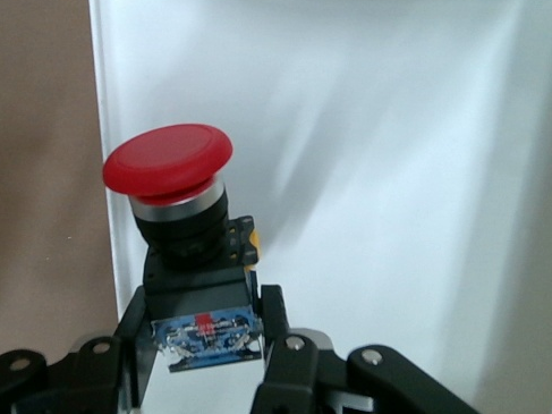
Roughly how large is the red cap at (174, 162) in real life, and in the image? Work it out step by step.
Actual size ≈ 3.9 cm
Endpoints: (106, 185), (230, 144)
Apparent size = √((230 - 106)² + (185 - 144)²) = 131 px
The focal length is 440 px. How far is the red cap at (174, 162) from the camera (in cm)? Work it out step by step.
Distance = focal length × actual size / apparent size = 440 × 3.9 / 131 = 13.1 cm
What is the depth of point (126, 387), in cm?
11.8
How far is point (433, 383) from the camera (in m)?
0.097
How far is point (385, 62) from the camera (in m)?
0.221
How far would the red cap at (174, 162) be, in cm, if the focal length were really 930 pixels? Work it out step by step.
Distance = focal length × actual size / apparent size = 930 × 3.9 / 131 = 27.7 cm
